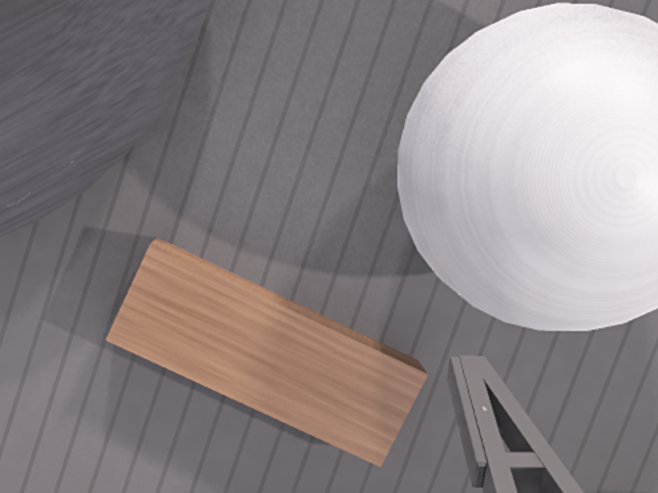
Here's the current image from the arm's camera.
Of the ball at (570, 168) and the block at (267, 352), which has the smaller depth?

Should be the ball.

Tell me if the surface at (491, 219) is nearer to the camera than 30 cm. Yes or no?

yes

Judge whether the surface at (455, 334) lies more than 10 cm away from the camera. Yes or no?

yes

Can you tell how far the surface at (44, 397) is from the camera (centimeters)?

I'd say 21.5 cm.

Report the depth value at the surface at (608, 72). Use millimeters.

153 mm, roughly.

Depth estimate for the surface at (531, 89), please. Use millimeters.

Maybe 155 mm.

